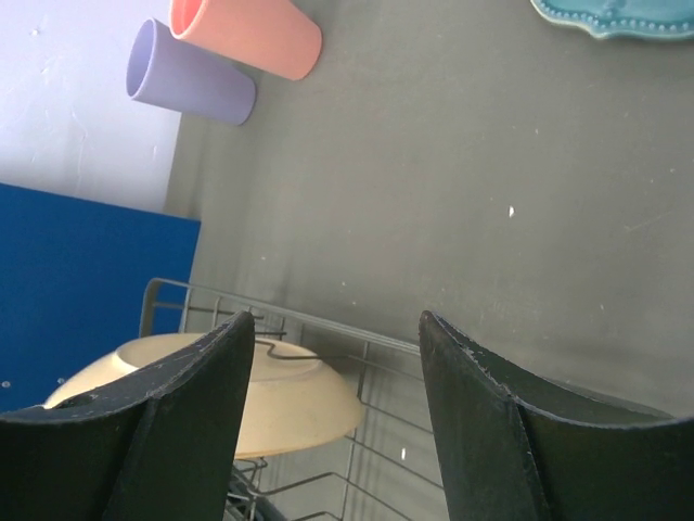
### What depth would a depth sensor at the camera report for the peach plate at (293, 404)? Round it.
24 cm

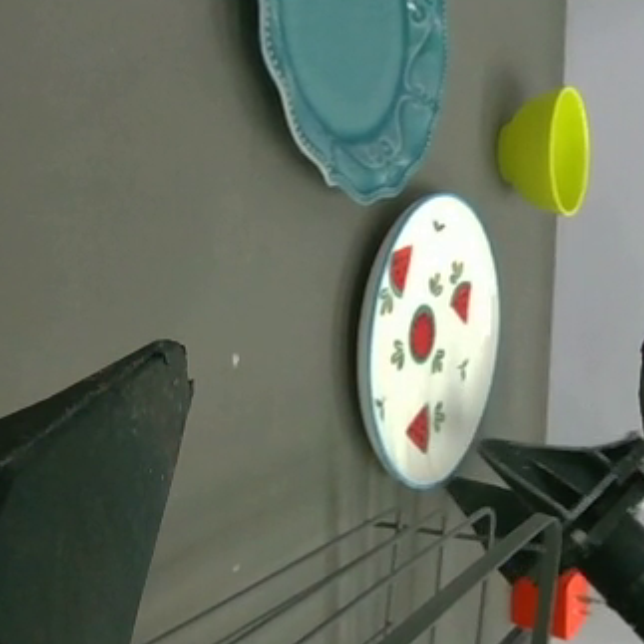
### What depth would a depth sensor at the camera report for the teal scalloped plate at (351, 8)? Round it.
45 cm

